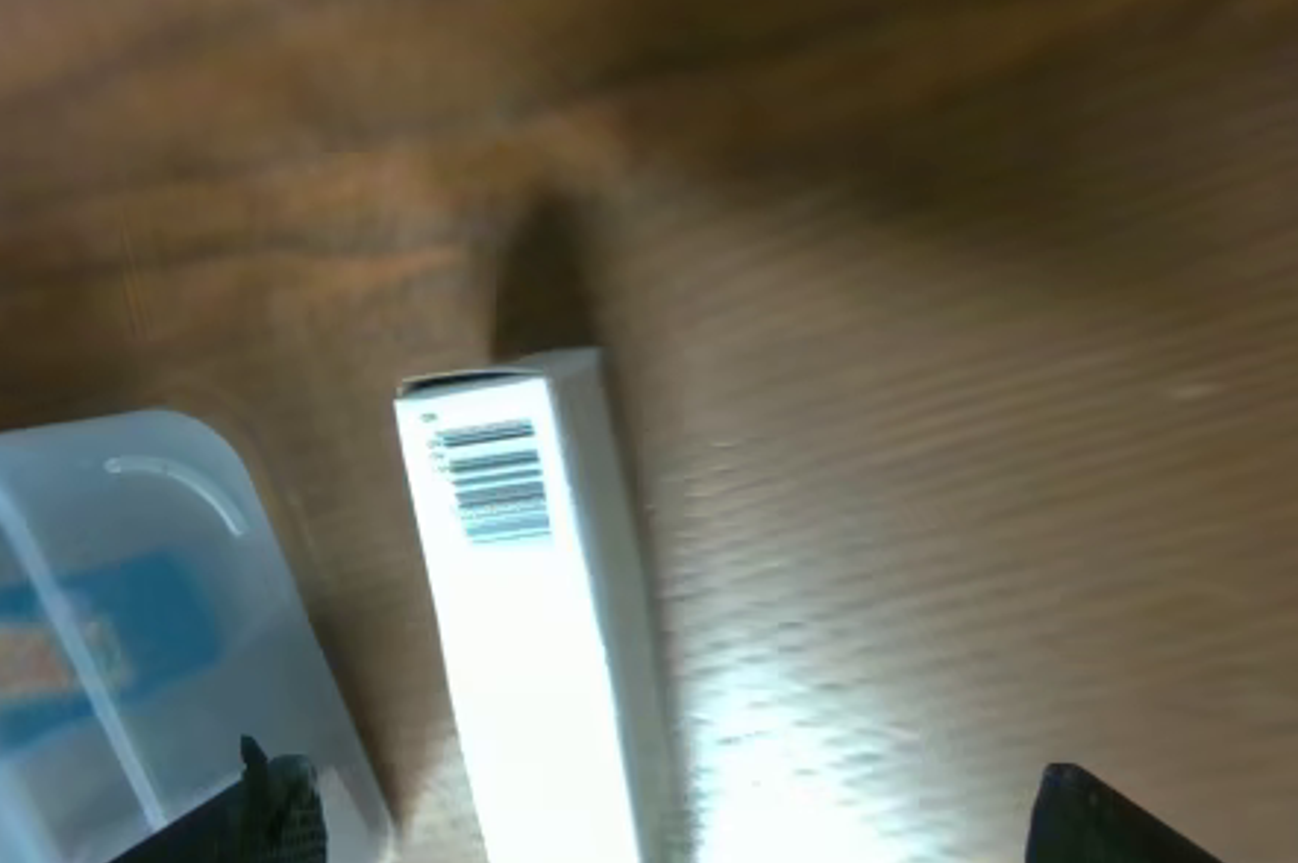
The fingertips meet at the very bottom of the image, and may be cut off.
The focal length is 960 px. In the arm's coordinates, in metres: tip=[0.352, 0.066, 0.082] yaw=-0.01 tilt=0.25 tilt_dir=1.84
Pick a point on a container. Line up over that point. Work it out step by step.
Container: at (27, 635)
Where the gripper would land: (712, 573)
Offset right in the picture ≈ -0.103 m
Offset up in the picture ≈ 0.003 m
Picture right, in the arm's axes = (cos(yaw), sin(yaw)) = (cos(-0.01), sin(-0.01)) = (1.000, -0.010)
Picture up, in the arm's axes = (-sin(yaw), cos(yaw)) = (0.010, 1.000)
Move = offset right × picture right + offset up × picture up = -0.103 × (1.000, -0.010) + 0.003 × (0.010, 1.000) = (-0.103, 0.004) m
New position = tip + move = (0.352, 0.066) + (-0.103, 0.004) = (0.249, 0.070) m
Length of the move = √((-0.103)² + 0.004²) = 0.103 m
Lined up before the move (within 0.02 m)? 0.103 ≥ 0.02, so no
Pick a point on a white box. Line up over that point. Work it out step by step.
White box: at (512, 453)
Where the gripper would land: (712, 573)
Offset right in the picture ≈ -0.026 m
Offset up in the picture ≈ 0.032 m
Picture right, in the arm's axes = (cos(yaw), sin(yaw)) = (cos(-0.01), sin(-0.01)) = (1.000, -0.010)
Picture up, in the arm's axes = (-sin(yaw), cos(yaw)) = (0.010, 1.000)
Move = offset right × picture right + offset up × picture up = -0.026 × (1.000, -0.010) + 0.032 × (0.010, 1.000) = (-0.026, 0.032) m
New position = tip + move = (0.352, 0.066) + (-0.026, 0.032) = (0.326, 0.098) m
Length of the move = √((-0.026)² + 0.032²) = 0.041 m
Lined up before the move (within 0.02 m)? 0.041 ≥ 0.02, so no
